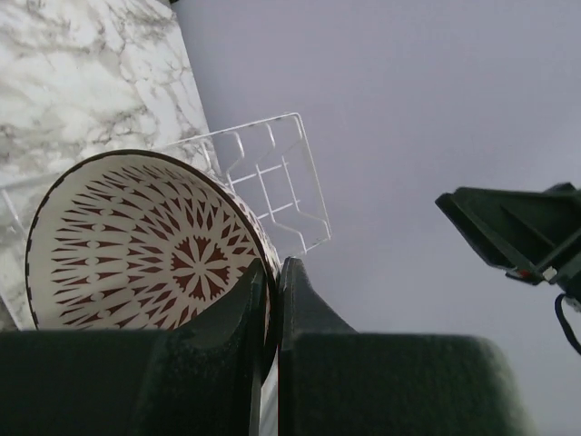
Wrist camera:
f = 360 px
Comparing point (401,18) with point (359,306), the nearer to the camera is point (401,18).
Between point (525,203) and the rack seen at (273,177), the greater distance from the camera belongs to the rack seen at (273,177).
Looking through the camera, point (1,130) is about 11 inches away.
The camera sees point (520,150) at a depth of 22 inches.
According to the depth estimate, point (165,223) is 7 inches from the camera.
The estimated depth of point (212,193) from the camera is 6 inches.
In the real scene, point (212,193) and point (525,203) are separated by 10 inches, point to point.
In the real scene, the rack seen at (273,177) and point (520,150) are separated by 17 inches, point to point.
